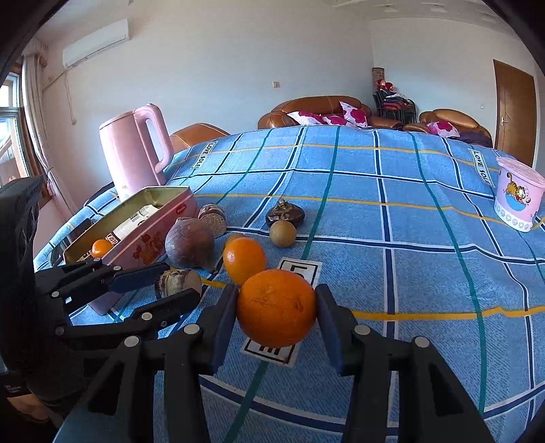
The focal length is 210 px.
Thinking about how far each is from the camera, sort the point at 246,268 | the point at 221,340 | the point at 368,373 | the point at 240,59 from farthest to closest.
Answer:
the point at 240,59
the point at 246,268
the point at 221,340
the point at 368,373

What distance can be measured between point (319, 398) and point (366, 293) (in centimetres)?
8.4

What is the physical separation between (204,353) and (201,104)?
253.6 centimetres

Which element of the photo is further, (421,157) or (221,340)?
(421,157)

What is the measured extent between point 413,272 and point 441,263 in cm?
3.4

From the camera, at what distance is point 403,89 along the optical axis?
8.814 ft

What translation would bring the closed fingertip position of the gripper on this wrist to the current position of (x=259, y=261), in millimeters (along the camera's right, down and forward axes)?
(-13, -16, 30)

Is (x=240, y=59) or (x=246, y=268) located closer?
(x=246, y=268)

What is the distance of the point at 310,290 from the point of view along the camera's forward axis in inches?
4.19

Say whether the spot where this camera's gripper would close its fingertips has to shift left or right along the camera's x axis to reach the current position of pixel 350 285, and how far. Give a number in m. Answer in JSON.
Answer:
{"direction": "right", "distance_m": 0.058}

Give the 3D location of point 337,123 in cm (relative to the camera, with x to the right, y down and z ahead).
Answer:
(74.6, -133.7, 218.7)

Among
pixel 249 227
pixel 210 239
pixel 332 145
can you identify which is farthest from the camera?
pixel 332 145

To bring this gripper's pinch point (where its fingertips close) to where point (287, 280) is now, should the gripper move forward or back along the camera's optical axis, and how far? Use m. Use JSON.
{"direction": "back", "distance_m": 0.022}

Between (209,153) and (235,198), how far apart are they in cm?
23.1

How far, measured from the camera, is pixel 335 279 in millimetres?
160

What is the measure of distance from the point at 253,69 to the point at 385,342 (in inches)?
113.37

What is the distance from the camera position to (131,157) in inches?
14.52

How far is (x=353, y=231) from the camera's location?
20.2cm

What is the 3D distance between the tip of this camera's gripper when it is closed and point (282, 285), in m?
0.027

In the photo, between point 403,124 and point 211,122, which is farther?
point 403,124

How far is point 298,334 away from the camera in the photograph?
94mm

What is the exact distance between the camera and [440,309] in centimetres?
11.0

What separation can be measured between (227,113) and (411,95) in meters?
3.370

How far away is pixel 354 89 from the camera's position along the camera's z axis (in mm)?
2888

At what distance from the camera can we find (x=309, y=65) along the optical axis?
232.4cm

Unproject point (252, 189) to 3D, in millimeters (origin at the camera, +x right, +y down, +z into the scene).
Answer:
(-34, -69, 318)

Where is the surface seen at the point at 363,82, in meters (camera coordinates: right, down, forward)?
(1.686, -2.888, 2.921)
